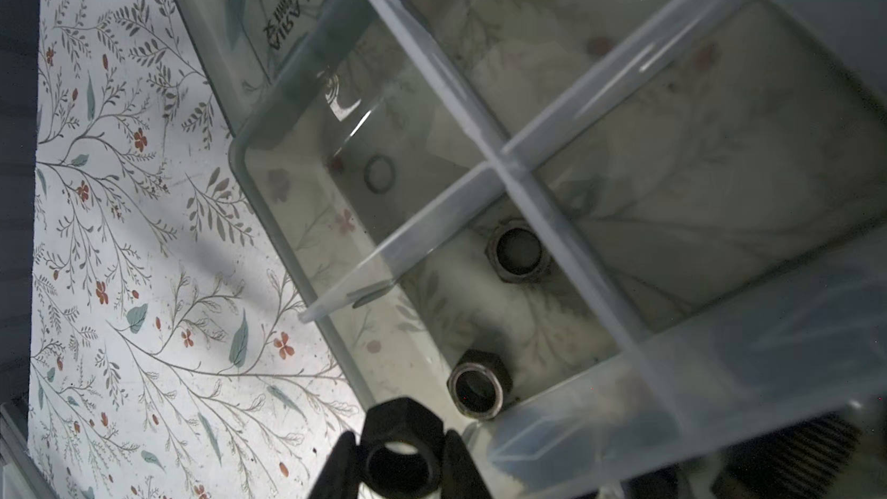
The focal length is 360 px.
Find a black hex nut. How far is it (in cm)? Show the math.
Pixel: (403, 429)
Endpoints: (359, 445), (442, 452)
Size in pixels = √((442 − 359)² + (452 − 445)²) = 83 px
Physical size ≈ 2.0 cm
Distance = focal length × physical size / size in pixels = 360 × 2.0 / 83 = 8.7 cm
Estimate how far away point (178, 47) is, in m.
0.213
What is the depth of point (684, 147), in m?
0.106
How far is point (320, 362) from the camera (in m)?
0.184
